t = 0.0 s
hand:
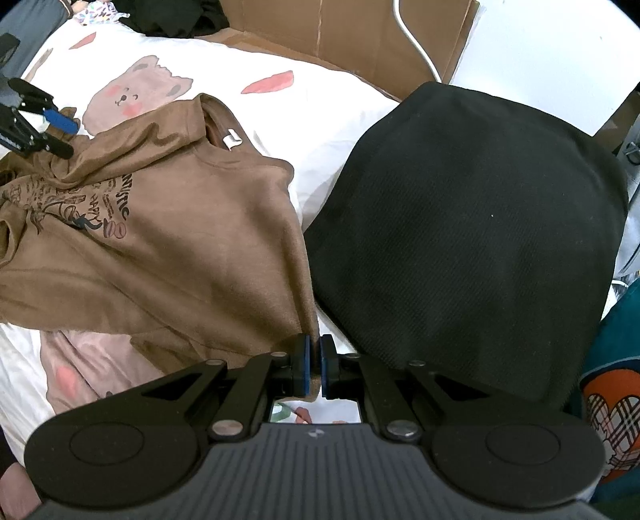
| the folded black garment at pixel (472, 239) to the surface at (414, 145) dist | 84 millimetres |
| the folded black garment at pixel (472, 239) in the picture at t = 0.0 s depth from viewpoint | 189 millimetres |
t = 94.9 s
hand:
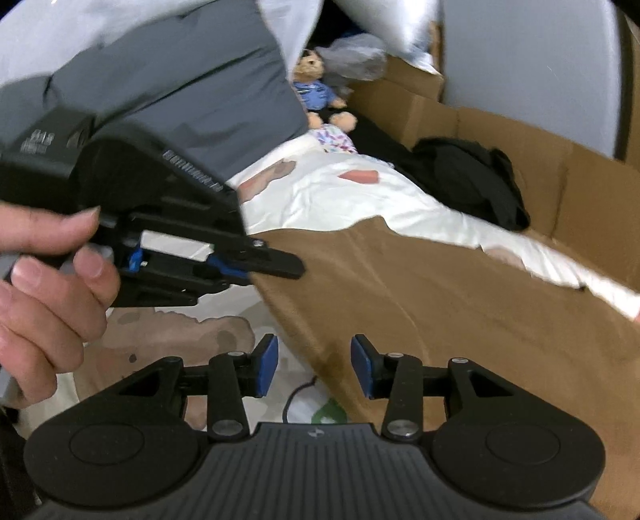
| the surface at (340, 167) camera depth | 562 millimetres |
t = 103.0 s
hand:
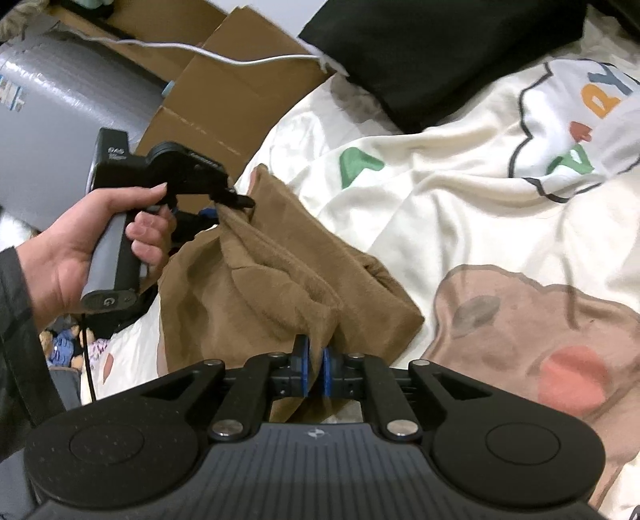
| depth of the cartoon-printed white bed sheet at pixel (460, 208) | 164 millimetres |
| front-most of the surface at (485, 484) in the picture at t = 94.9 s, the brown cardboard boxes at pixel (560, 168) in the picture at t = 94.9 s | the surface at (485, 484) in the picture at t = 94.9 s |
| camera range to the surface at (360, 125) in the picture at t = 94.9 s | 756 millimetres |
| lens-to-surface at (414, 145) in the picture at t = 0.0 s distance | 207 millimetres |
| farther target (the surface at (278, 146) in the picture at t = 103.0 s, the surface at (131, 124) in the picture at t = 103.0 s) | the surface at (131, 124) in the picture at t = 103.0 s |
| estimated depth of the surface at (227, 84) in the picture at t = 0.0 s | 372 millimetres |
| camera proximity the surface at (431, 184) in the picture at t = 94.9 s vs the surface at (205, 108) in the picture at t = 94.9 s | the surface at (205, 108) in the picture at t = 94.9 s |
